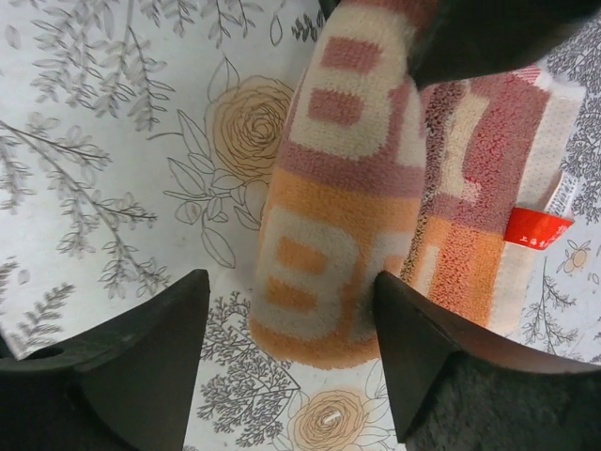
(1) Please report the distance between the fingertips and the towel at [350, 225].
Solution: Approximately 3.4 cm.
(2) Are the gripper fingertips closer than 23 cm to the red tag at [535, 227]?
Solution: Yes
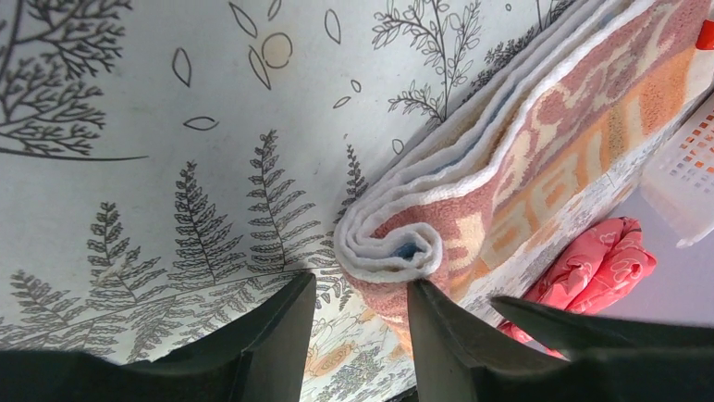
(3) Please report the distance between the fingertips and the towel at [604, 78].
Solution: Approximately 13.2 cm.
